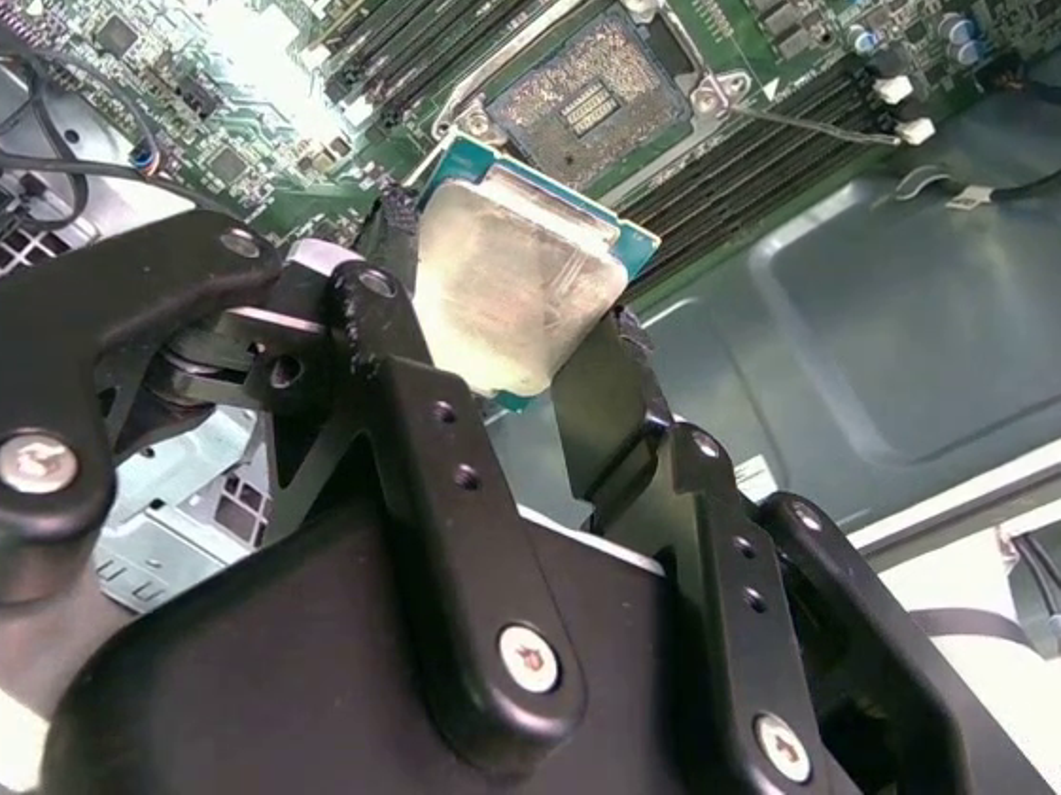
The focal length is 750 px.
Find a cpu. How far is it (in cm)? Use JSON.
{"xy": [511, 284], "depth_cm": 14.3}
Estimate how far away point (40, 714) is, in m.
0.05
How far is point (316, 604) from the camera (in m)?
0.07
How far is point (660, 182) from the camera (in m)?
0.30
